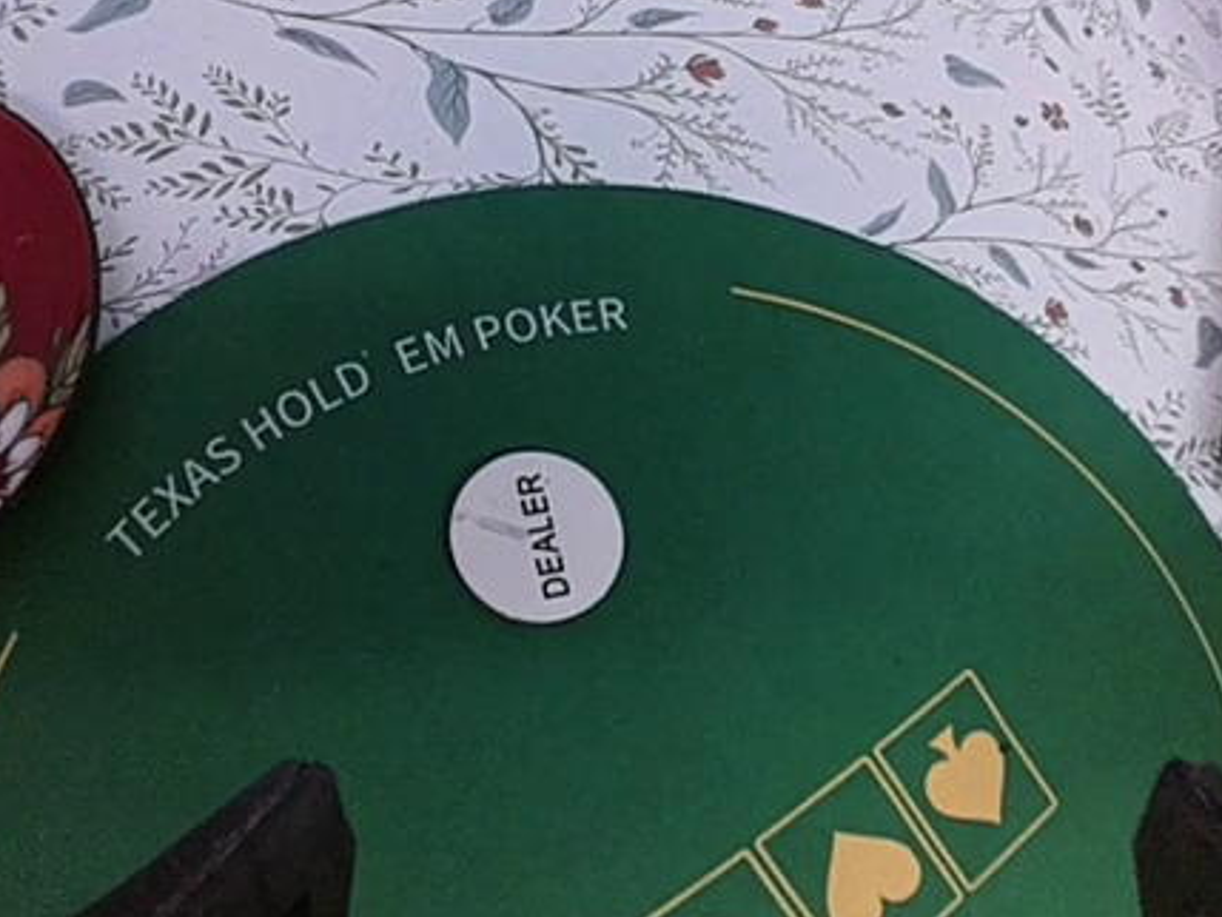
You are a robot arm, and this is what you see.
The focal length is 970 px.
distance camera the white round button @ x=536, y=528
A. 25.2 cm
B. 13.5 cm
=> A. 25.2 cm
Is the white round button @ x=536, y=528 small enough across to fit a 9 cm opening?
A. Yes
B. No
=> A. Yes
